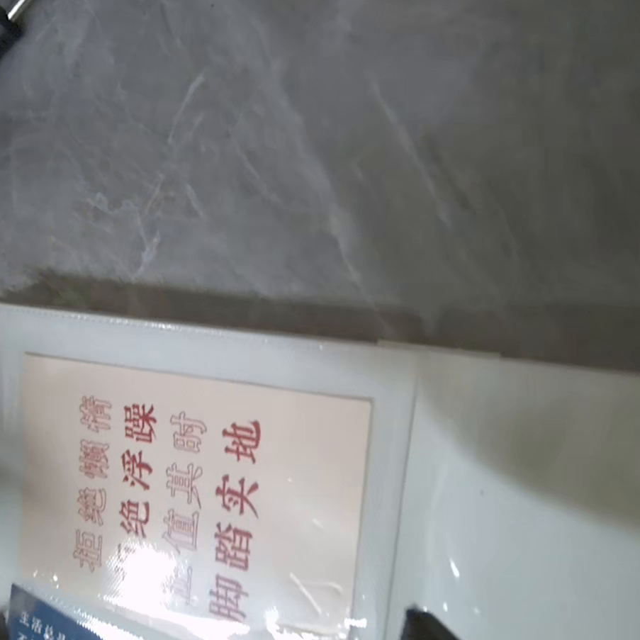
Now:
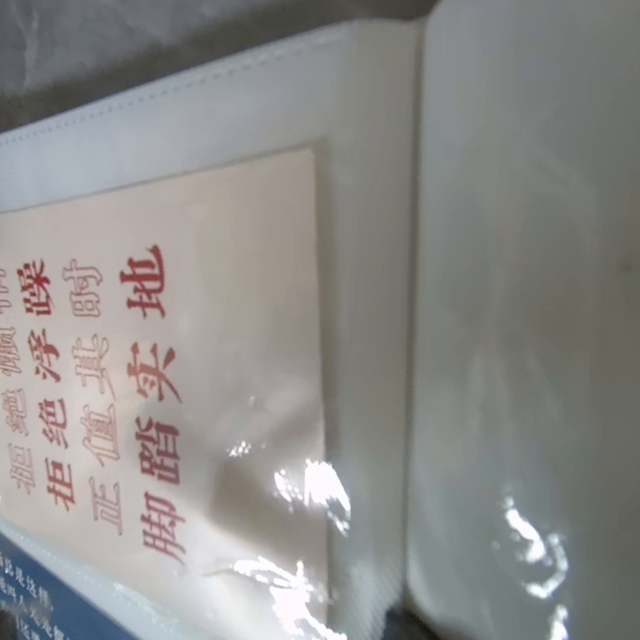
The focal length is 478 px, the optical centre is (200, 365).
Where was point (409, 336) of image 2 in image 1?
[393, 504]
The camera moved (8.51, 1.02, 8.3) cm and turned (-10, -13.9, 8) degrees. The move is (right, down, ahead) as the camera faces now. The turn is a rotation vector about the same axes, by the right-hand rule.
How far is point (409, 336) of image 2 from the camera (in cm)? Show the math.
Same point in image 1: (393, 504)
Lens distortion: small, but non-square pixels can throw off triangulation
Depth ~ 8.2 cm
